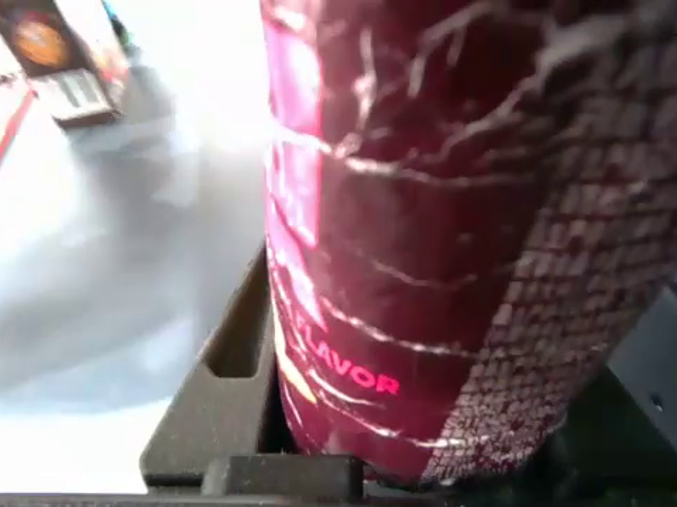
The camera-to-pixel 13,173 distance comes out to 32.0 cm.
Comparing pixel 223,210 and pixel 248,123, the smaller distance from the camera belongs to pixel 223,210.
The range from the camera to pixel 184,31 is 46.9 cm.
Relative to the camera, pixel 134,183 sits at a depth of 30.7 cm.
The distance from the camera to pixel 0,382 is 21.4 cm.
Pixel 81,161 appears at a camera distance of 32.4 cm.
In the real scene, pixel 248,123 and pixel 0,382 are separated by 22.4 cm, point to point.
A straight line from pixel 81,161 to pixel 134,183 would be 5.1 cm long.
